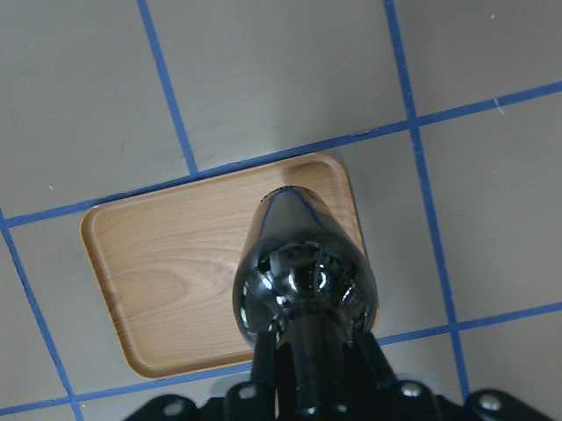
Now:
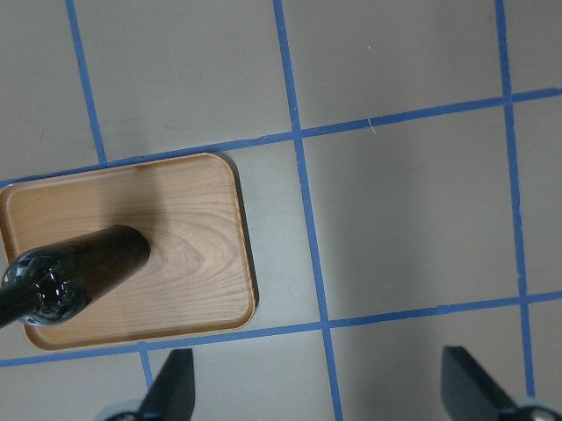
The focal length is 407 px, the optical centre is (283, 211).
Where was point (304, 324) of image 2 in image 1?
[430, 329]
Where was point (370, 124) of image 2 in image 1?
[497, 105]
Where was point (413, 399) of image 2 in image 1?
[550, 398]
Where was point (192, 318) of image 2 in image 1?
hidden
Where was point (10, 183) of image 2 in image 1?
[95, 205]
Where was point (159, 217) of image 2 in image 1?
hidden
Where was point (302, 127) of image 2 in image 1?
[418, 114]
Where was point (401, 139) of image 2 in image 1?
[534, 118]
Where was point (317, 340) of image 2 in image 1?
[445, 344]
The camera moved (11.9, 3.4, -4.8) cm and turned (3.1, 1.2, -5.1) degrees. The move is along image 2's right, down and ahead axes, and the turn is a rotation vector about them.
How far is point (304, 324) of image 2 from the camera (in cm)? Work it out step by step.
Match in image 1: (430, 329)
Lens distortion: small
Corrected for the turn = (430, 329) rotated by (-3.1, -1.2, 5.1) degrees = (411, 365)
Disparity in x = 411 − 304 = 107 px
Pixels from centre = 411 − 283 = 128 px
Depth = (focal length × move right − pixels from centre × move ahead) ÷ disparity = (407 × 11.9 − 128 × (-4.8)) ÷ 107 = (4843.3 − (-614.4)) ÷ 107 = 5457.7 ÷ 107 = 51.0 cm
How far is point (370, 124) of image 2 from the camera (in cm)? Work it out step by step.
Match in image 1: (497, 105)
Lens distortion: small
Corrected for the turn = (497, 105) rotated by (-3.1, -1.2, 5.1) degrees = (491, 148)
Disparity in x = 491 − 370 = 121 px
Pixels from centre = 491 − 283 = 208 px
Depth = (focal length × move right − pixels from centre × move ahead) ÷ disparity = (407 × 11.9 − 208 × (-4.8)) ÷ 121 = (4843.3 − (-998.4)) ÷ 121 = 5841.7 ÷ 121 = 48.3 cm
